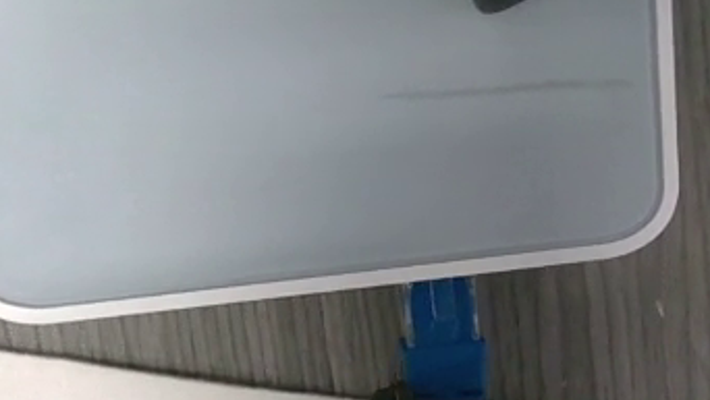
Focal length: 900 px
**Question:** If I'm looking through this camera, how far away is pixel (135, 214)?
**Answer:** I'd estimate 12.9 centimetres.

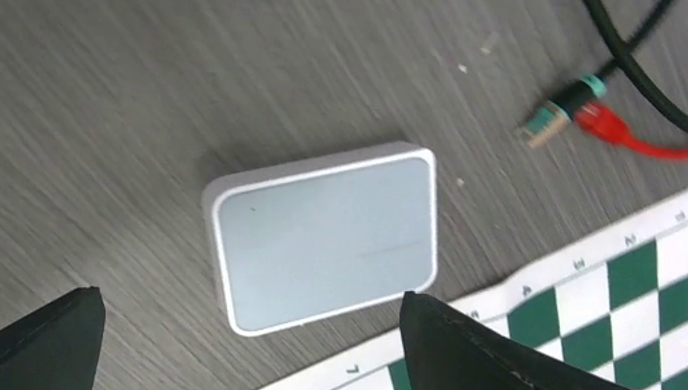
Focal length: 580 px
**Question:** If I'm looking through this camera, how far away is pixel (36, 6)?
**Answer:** I'd estimate 20.5 centimetres.

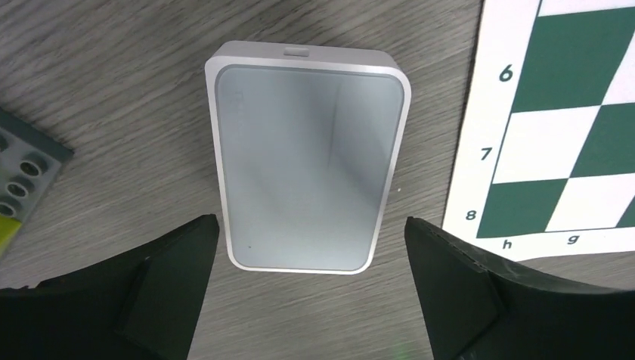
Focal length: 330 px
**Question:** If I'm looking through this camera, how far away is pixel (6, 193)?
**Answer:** I'd estimate 15.0 centimetres.

